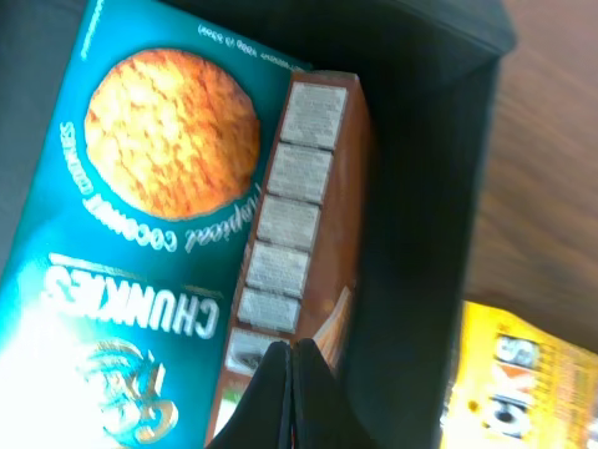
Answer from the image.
(1) What distance is pixel (304, 308) from the camera at in cm? Round it. Format: JSON
Solution: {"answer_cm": 12}
(2) If you measured straight from pixel (521, 33) to pixel (471, 317) with a ruler, what would you get in cm? Round it. Format: JSON
Solution: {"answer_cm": 18}
(3) From the camera's point of view, is pixel (568, 381) or pixel (187, 293) farther away? Format: JSON
Solution: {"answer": "pixel (568, 381)"}
